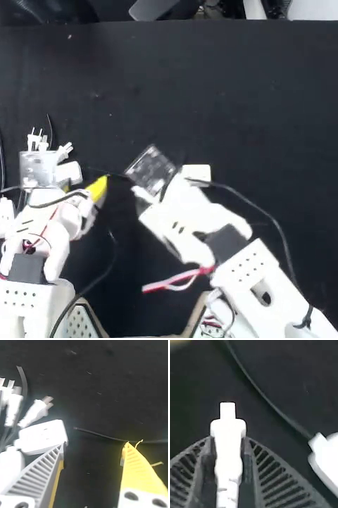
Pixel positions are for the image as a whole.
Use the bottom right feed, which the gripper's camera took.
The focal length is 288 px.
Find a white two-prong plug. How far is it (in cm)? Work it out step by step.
Location: (228, 463)
Edges: (214, 465), (242, 465)
Span in pixels = 242 - 214 = 28 px
Real span: about 1.1 cm
Depth = focal length * real span / span in pixels = 288 * 1.1 / 28 = 11.3 cm
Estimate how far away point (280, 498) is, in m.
0.092
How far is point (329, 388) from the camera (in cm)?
22.0
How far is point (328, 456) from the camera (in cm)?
19.2
